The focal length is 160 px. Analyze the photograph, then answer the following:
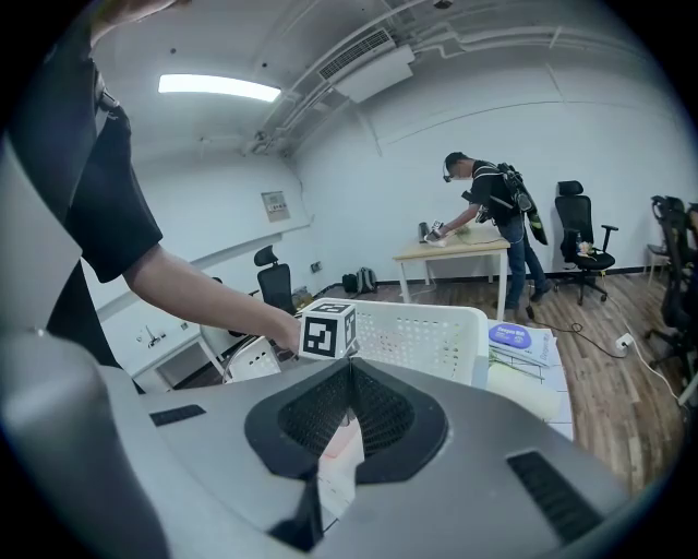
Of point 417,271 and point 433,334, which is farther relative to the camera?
point 417,271

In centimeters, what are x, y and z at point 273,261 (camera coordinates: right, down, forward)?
(-77.8, -17.6, 159.0)

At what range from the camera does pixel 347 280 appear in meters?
3.014

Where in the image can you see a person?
[479, 197]

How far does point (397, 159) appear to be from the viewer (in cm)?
194.1

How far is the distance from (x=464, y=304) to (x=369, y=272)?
1578mm

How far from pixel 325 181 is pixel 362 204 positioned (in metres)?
0.881

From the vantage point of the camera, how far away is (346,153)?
2.284 meters

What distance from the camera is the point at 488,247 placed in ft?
3.347

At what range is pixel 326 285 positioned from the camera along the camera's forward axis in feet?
11.946

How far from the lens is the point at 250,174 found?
7.654 feet

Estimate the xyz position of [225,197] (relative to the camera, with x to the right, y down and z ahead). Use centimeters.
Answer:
(-193.6, -127.2, 206.1)

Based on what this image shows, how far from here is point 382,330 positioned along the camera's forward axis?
31.0 cm

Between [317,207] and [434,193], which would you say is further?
[317,207]

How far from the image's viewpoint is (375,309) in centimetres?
30.5

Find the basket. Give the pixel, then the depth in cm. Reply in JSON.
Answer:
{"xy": [425, 328], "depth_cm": 24.7}

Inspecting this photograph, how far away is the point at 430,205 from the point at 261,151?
303.2cm

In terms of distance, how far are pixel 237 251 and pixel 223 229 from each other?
39.9 cm

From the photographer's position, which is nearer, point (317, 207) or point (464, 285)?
point (464, 285)
